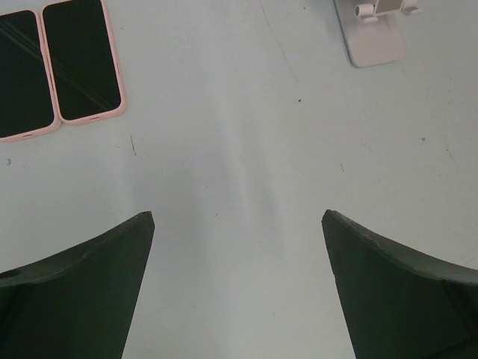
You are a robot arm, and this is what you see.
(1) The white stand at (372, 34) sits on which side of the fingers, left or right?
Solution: I'd say right.
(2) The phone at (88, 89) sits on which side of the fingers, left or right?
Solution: I'd say left.
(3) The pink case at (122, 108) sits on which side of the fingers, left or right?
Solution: I'd say left.
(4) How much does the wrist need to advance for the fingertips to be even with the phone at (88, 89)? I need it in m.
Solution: 0.206 metres or so.
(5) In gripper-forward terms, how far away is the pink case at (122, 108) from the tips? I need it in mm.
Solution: Approximately 190 millimetres.
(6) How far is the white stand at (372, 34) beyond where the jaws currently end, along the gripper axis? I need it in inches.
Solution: 11.0 inches in the pointing direction.
